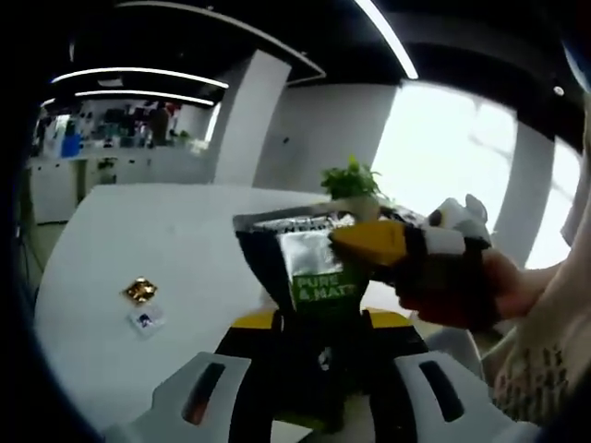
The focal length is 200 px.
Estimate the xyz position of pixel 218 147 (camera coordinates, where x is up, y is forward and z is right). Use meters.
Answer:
(1.134, 2.365, -1.361)

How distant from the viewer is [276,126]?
317.4 centimetres

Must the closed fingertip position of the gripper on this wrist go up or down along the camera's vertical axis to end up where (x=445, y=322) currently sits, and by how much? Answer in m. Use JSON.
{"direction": "down", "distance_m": 0.041}

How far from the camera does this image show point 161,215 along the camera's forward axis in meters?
0.521

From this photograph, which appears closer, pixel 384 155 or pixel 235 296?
pixel 235 296

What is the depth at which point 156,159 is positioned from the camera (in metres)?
0.864

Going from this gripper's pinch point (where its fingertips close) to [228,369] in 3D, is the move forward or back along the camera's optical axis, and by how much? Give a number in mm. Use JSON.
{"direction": "back", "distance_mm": 72}

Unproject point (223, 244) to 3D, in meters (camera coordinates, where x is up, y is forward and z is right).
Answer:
(-0.048, 0.514, -0.261)

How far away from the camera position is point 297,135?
2999 millimetres

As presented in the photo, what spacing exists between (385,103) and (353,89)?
1.916 feet

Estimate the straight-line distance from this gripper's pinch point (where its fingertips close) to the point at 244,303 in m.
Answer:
0.274

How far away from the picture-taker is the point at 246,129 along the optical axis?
2.466m

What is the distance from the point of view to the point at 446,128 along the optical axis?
174.6 centimetres

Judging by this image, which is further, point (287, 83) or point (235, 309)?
point (287, 83)

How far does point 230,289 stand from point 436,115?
2673mm

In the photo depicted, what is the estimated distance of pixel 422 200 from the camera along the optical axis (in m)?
2.094

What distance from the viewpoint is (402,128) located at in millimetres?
2106

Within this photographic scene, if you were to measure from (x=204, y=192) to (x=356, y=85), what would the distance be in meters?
2.732

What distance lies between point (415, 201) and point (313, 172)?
1.578 metres

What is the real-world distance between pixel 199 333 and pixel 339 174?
101.8 centimetres

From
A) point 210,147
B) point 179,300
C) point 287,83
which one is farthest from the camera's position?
point 287,83

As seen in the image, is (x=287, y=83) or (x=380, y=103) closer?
(x=380, y=103)

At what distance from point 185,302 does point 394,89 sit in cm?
301.6

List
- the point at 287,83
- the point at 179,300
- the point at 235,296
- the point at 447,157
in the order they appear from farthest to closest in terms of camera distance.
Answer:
the point at 287,83 > the point at 447,157 > the point at 235,296 > the point at 179,300

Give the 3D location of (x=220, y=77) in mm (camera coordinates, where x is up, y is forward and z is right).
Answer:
(3324, 3024, -2101)

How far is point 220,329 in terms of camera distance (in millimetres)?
264

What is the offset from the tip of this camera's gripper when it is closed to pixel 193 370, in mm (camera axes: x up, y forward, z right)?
(-1, -78, -41)
